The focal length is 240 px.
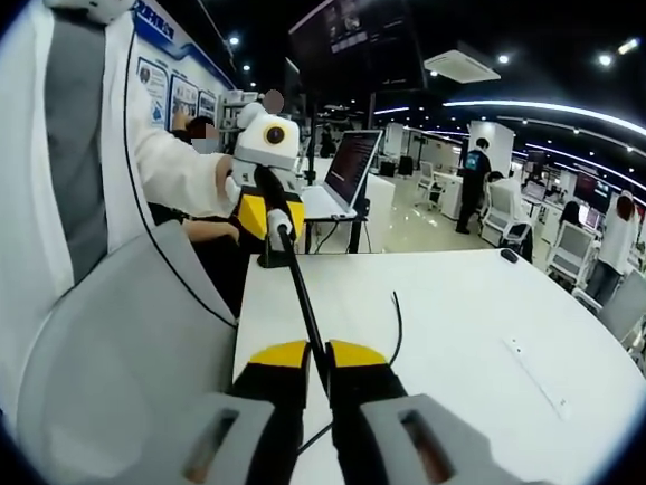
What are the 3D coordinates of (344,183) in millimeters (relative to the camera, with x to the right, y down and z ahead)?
(68, -182, 712)

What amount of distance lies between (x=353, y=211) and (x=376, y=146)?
0.639 ft

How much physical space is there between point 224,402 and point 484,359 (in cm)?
51.8

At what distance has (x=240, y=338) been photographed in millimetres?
400

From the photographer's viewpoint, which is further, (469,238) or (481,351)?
(469,238)

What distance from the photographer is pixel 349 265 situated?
2.274 ft

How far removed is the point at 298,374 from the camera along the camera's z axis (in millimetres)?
78

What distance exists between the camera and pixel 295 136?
270mm

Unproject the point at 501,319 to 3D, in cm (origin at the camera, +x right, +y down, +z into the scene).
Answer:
(47.8, 20.9, 47.3)

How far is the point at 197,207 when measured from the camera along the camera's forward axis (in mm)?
338

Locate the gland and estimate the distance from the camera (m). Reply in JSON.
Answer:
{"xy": [279, 228], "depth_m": 0.199}

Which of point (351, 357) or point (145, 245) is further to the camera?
point (145, 245)

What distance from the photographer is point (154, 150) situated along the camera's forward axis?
0.298 metres

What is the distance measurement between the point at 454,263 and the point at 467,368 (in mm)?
481

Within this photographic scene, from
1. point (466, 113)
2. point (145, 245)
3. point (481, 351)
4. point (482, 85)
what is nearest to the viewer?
point (145, 245)

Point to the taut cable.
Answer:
[300, 291]

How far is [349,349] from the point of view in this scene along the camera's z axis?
102 millimetres

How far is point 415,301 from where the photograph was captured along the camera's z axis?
55.1 centimetres

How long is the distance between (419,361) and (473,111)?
6.456 meters
